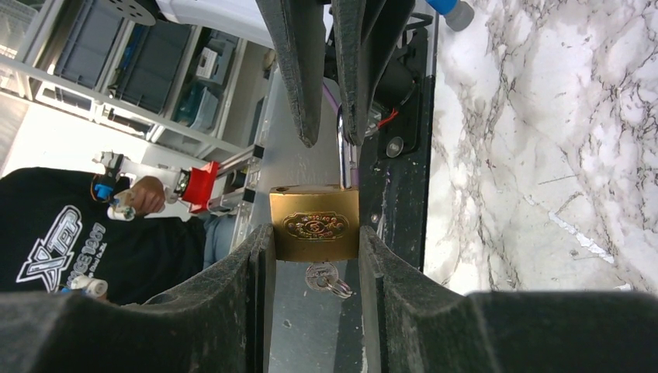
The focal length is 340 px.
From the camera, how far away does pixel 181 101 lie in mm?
2022

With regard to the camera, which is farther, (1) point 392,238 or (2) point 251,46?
(2) point 251,46

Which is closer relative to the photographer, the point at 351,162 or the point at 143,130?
the point at 351,162

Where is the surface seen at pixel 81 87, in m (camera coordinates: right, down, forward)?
(-1.241, -0.503, 1.661)

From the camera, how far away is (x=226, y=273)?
9.2 cm

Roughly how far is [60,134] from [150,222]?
1.48m

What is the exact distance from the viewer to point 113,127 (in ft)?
6.79

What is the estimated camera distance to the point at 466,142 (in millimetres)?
380

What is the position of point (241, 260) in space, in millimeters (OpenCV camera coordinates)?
(-26, 21, 100)

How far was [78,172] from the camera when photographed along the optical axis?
3.118 feet

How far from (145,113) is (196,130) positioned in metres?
0.30

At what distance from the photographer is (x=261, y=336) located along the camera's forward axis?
0.10 meters

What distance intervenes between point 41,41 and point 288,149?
5.385ft

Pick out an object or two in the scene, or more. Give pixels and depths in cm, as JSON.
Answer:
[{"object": "key", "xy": [322, 275], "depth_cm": 15.4}]

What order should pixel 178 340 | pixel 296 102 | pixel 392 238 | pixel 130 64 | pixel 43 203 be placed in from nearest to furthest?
pixel 178 340
pixel 296 102
pixel 392 238
pixel 43 203
pixel 130 64

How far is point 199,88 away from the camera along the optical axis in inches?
82.53

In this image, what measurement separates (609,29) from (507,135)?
118mm

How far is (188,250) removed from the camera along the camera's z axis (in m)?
1.02
